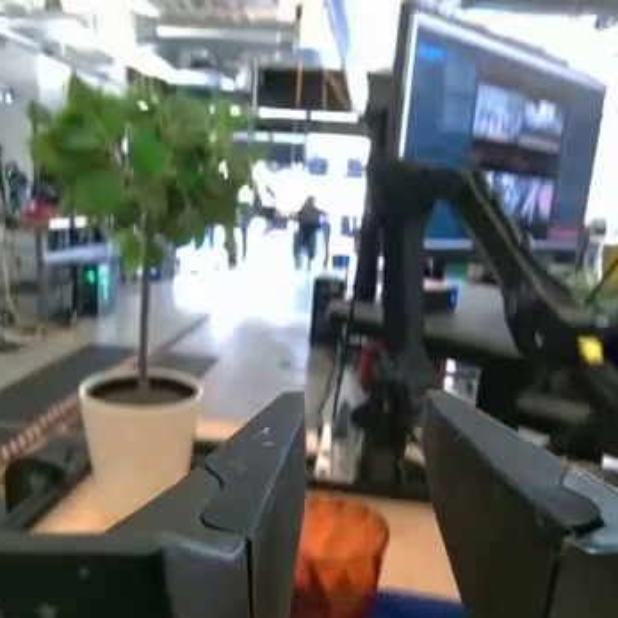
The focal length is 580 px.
Along the gripper's axis, how far is the cup seen at (x=341, y=542) ahead of the jaws? Answer: ~27.5 cm.
